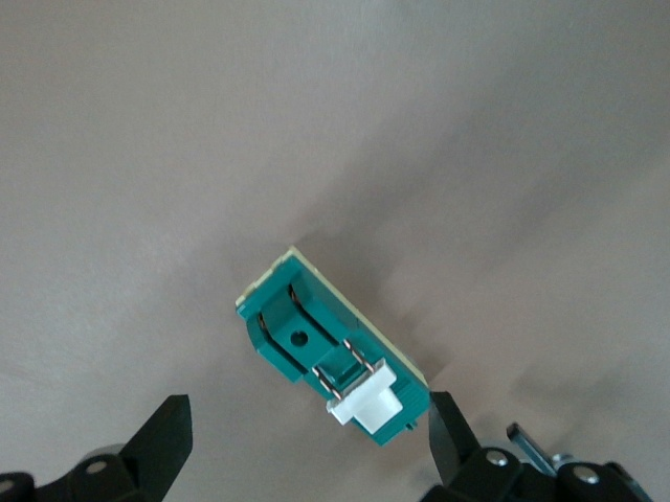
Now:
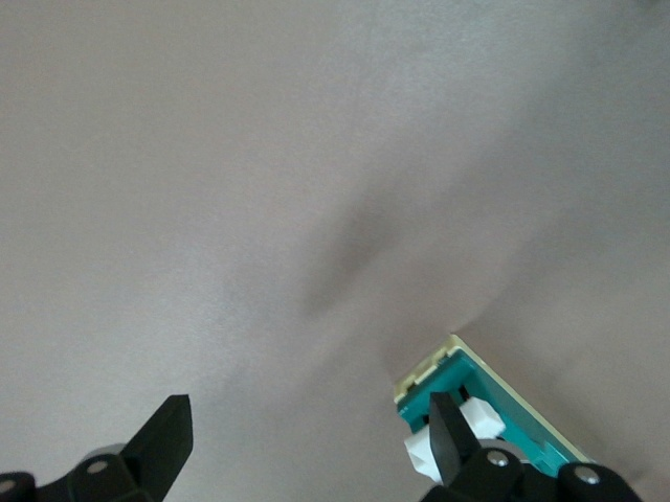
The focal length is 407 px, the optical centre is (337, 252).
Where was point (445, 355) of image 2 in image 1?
[280, 261]
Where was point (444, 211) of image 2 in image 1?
[283, 133]
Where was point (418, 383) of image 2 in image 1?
[256, 286]
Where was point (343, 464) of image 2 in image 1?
[195, 371]
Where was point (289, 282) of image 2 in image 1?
[140, 194]
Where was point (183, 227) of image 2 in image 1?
[28, 134]
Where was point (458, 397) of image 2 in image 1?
[285, 293]
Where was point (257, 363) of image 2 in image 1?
[108, 274]
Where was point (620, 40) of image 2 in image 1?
out of view
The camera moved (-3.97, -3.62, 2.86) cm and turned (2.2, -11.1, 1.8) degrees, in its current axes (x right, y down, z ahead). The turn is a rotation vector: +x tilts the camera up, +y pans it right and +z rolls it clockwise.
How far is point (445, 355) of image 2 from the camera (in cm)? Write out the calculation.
Match in image 1: (280, 261)
Lens distortion: small
With the camera's turn undone = (280, 261) rotated by (-2.2, 11.1, -1.8) degrees = (360, 277)
Parallax in x = 360 - 445 = -85 px
Pixels from centre = 360 - 337 = 23 px
Depth = (focal length * move right - pixels from centre * move ahead) / parallax = (407 * (-3.97) - 23 * 2.86) / (-85) = (-1615.79 - 65.78) / (-85) = -1681.57 / (-85) = 19.8 cm
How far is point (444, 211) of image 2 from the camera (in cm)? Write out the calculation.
Match in image 1: (283, 133)
Lens distortion: small
With the camera's turn undone = (283, 133) rotated by (-2.2, 11.1, -1.8) degrees = (359, 151)
Parallax in x = 359 - 444 = -85 px
Pixels from centre = 359 - 337 = 22 px
Depth = (focal length * move right - pixels from centre * move ahead) / parallax = (407 * (-3.97) - 22 * 2.86) / (-85) = (-1615.79 - 62.92) / (-85) = -1678.71 / (-85) = 19.7 cm
